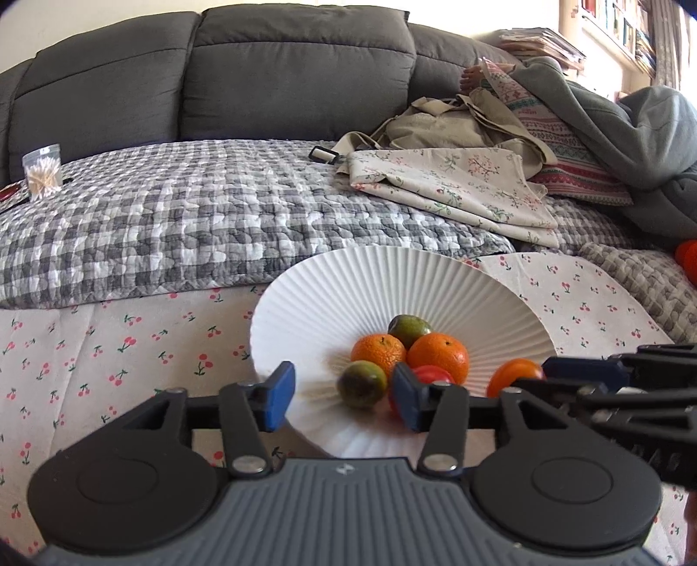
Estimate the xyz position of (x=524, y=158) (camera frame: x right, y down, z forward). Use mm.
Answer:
(326, -242, 486)

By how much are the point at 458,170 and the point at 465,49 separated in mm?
628

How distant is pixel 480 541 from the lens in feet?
0.12

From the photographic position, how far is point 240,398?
89mm

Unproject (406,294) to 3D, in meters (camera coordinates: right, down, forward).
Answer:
(0.053, 0.002, 0.271)

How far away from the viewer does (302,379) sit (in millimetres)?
183

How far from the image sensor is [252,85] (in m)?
0.62

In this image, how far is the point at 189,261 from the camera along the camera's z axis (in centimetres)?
27.0

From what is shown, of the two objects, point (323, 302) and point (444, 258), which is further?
point (444, 258)

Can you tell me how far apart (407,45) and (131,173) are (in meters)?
0.75

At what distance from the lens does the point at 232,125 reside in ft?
2.10

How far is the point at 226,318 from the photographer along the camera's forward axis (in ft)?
0.82

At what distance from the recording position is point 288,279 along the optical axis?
24.1 cm

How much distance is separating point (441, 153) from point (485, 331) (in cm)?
37.4

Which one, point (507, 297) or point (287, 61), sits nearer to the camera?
point (507, 297)

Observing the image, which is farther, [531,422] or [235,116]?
[235,116]

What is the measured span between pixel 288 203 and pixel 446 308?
0.19 metres

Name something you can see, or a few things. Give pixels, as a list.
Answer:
- bookshelf [618, 30]
